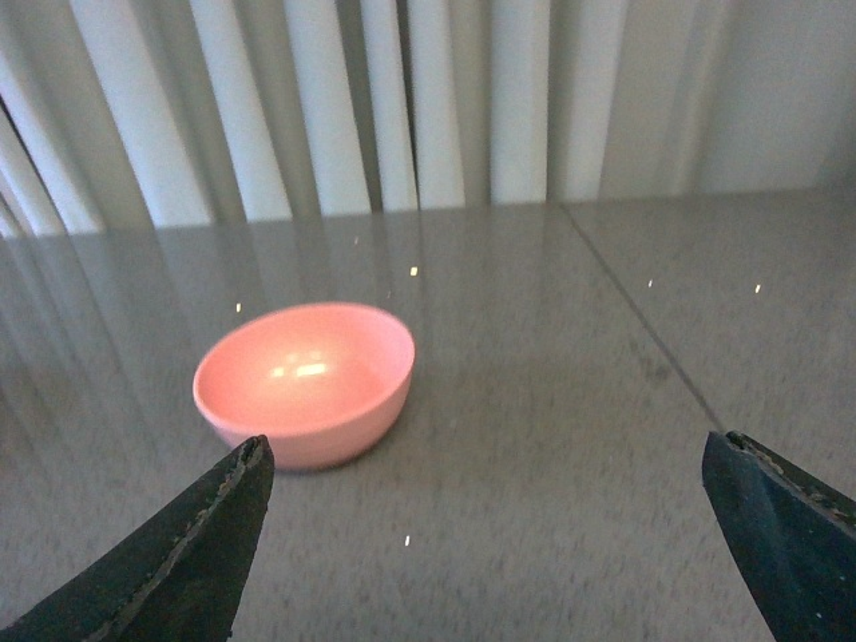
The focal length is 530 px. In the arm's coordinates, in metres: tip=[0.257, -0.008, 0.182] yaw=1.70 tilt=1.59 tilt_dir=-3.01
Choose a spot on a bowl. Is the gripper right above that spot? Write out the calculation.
Bowl: pixel (305, 381)
Spot straight below the gripper: below the image
Offset right in the image ≈ -0.109 m
Offset up in the image ≈ 0.241 m
Image right, in the arm's axes = (cos(yaw), sin(yaw)) = (cos(1.70), sin(1.70)) = (-0.129, 0.992)
Image up, in the arm's axes = (-sin(yaw), cos(yaw)) = (-0.992, -0.129)
Move = offset right × image right + offset up × image up = -0.109 × (-0.129, 0.992) + 0.241 × (-0.992, -0.129) = (-0.225, -0.139) m
Target = tip + move = (0.257, -0.008) + (-0.225, -0.139) = (0.032, -0.147) m
Length of the move = √((-0.225)² + (-0.139)²) = 0.264 m
Lined up (within 0.02 m)? 0.264 ≥ 0.02, so no
